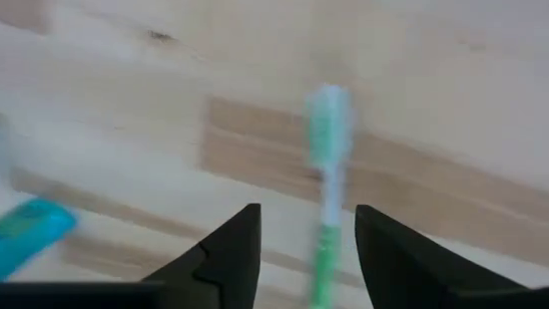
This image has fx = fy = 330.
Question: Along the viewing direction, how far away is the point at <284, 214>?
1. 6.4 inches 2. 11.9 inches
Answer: 1

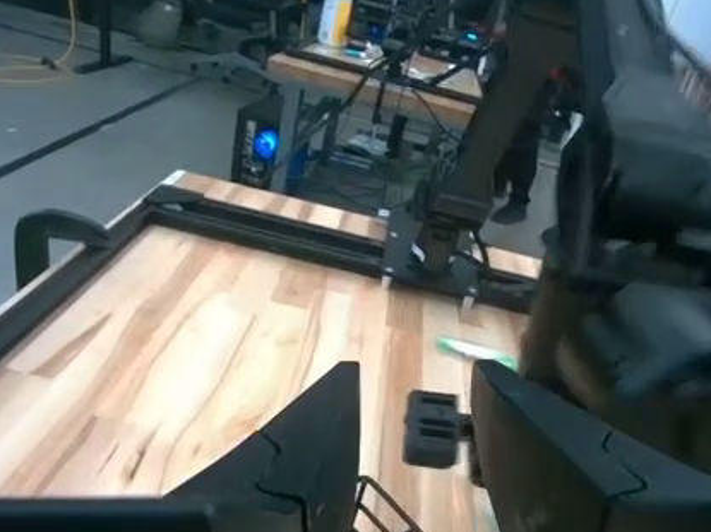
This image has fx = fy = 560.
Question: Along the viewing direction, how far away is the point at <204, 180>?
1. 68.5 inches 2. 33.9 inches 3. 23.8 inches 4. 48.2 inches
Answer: 2

